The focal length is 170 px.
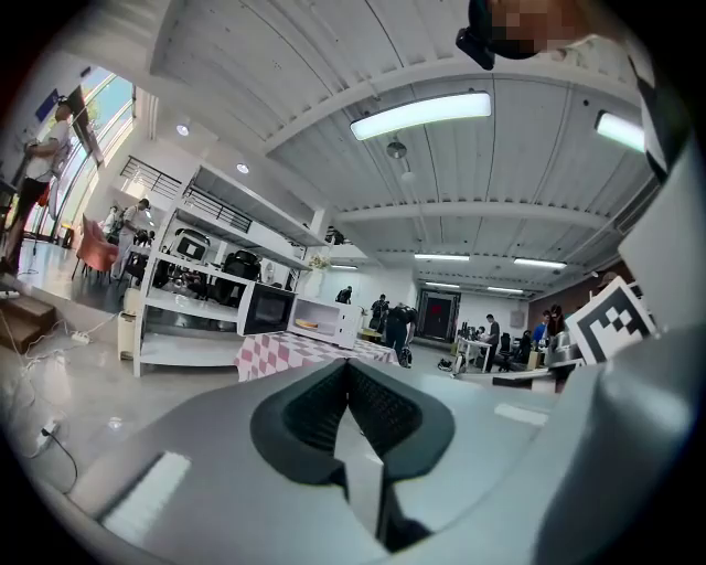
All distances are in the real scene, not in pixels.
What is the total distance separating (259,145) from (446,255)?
388.3 centimetres

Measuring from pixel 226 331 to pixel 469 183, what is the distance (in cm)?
405.6

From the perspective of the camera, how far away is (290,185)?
2.412 metres

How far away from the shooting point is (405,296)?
4.735m

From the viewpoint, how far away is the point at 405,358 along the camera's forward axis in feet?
10.586

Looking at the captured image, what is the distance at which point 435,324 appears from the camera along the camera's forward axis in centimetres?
499.5

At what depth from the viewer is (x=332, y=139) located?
5.672 ft

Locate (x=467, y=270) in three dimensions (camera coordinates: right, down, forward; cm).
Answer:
(368.5, -24.3, 464.2)

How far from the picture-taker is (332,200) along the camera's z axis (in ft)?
10.102

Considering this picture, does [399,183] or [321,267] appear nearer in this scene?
[321,267]

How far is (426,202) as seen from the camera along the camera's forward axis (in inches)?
98.99

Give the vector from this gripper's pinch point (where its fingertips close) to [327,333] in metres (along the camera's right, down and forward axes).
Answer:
(-0.153, 0.292, 0.899)

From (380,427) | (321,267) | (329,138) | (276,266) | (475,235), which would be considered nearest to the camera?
(380,427)

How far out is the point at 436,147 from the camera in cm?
150.1

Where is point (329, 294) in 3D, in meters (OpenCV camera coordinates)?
(-0.735, 0.540, 5.763)

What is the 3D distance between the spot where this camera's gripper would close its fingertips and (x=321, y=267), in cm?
106.9

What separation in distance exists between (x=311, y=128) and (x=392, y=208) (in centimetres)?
182.2

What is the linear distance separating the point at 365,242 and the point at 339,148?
109.62 inches

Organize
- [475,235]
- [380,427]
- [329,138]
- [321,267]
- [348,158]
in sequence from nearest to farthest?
[380,427]
[321,267]
[329,138]
[348,158]
[475,235]

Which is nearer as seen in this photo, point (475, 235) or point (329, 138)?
point (329, 138)

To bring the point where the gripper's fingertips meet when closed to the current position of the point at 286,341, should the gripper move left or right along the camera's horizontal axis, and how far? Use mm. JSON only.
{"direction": "left", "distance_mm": 330}

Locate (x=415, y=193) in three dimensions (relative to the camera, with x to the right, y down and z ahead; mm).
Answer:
(899, -1179, 2083)

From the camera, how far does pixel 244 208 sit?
5.751ft

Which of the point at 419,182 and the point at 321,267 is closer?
the point at 321,267

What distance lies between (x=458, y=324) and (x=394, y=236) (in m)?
3.498

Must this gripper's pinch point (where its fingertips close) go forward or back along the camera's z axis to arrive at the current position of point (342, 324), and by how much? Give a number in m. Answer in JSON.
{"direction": "forward", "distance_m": 0.827}

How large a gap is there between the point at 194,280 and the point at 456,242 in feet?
16.598
